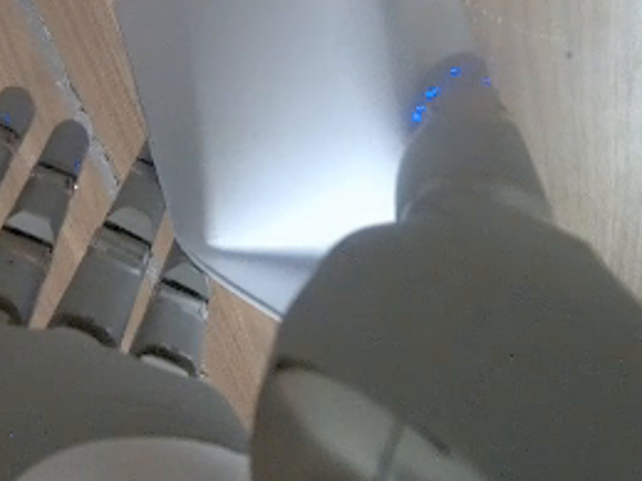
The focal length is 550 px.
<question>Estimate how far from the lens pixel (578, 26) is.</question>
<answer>~28.2 centimeters.</answer>
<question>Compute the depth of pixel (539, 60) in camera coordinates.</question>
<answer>~29.5 centimeters.</answer>
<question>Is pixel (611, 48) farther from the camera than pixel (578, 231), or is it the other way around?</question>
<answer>Pixel (578, 231).</answer>
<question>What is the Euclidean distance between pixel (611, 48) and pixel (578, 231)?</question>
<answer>~9.4 centimeters.</answer>
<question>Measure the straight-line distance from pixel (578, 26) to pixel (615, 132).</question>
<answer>~5.3 centimeters.</answer>
